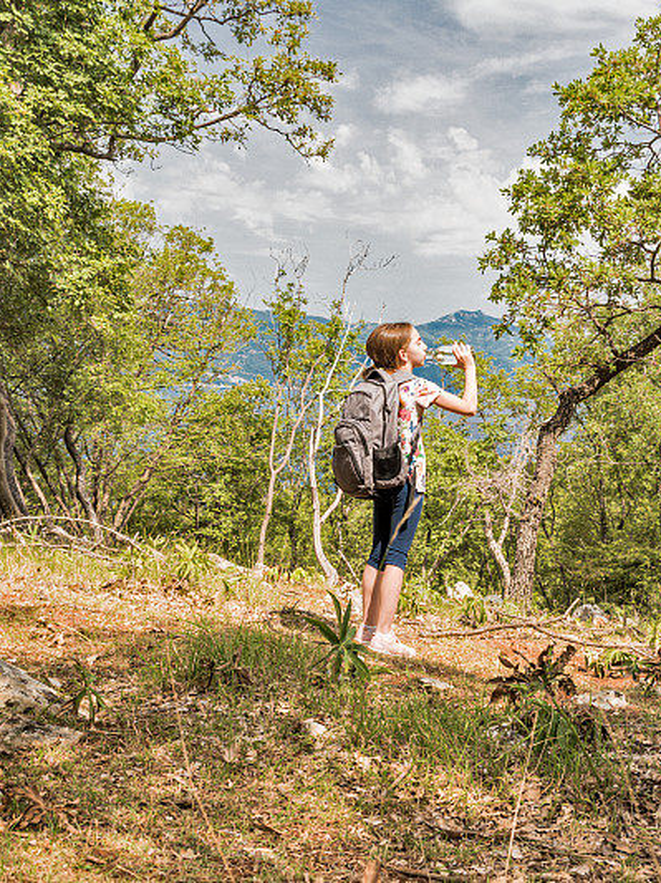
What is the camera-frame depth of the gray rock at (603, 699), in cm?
385.5
